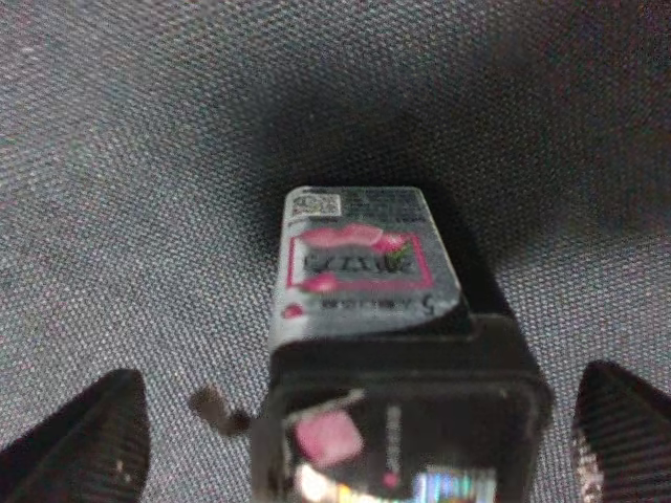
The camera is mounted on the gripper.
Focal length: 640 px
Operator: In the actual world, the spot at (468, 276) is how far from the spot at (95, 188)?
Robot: The spot at (95, 188) lies at a distance from the spot at (468, 276) of about 0.095 m.
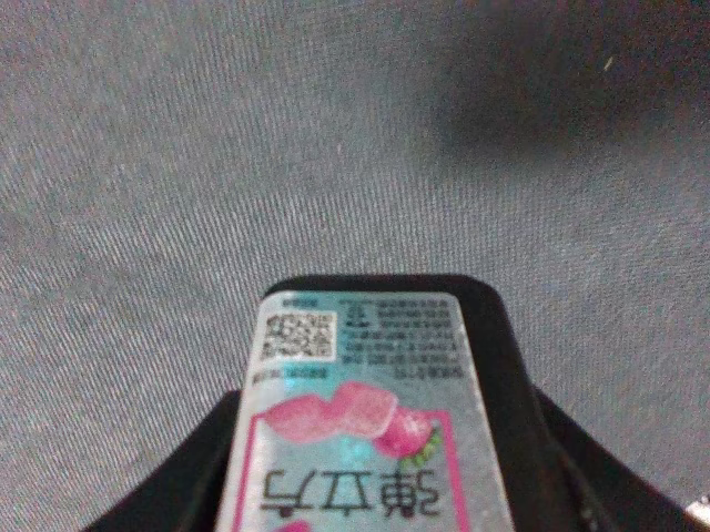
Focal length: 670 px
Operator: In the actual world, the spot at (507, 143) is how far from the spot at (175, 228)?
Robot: The spot at (175, 228) lies at a distance from the spot at (507, 143) of about 0.108 m.
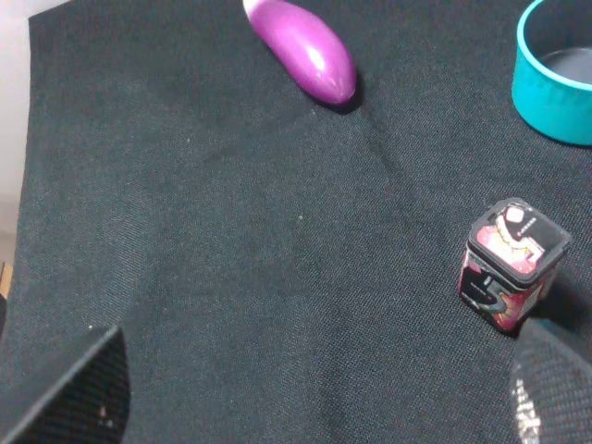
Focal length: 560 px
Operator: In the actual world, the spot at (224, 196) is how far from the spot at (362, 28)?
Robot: The spot at (362, 28) lies at a distance from the spot at (224, 196) of about 0.211 m.
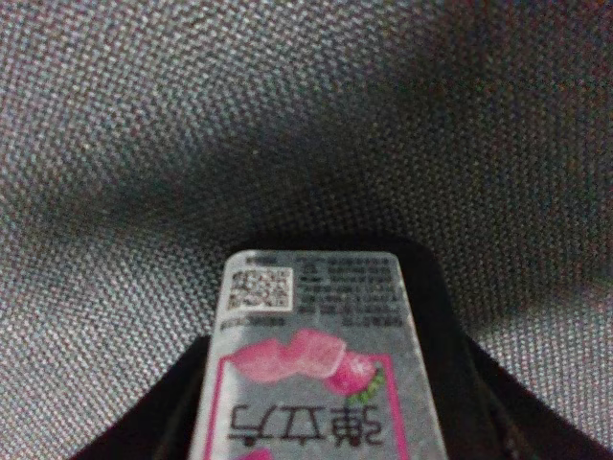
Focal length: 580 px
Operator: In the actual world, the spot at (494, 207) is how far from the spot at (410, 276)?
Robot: The spot at (410, 276) lies at a distance from the spot at (494, 207) of about 0.024 m.
